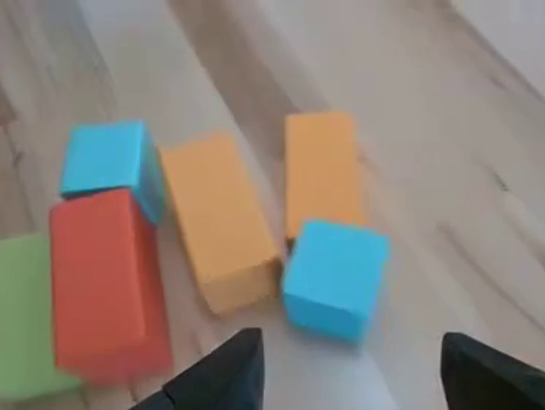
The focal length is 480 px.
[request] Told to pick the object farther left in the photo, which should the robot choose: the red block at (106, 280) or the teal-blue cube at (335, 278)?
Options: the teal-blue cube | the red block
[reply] the red block
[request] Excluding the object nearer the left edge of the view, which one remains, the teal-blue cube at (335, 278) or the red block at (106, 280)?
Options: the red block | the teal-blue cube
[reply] the teal-blue cube
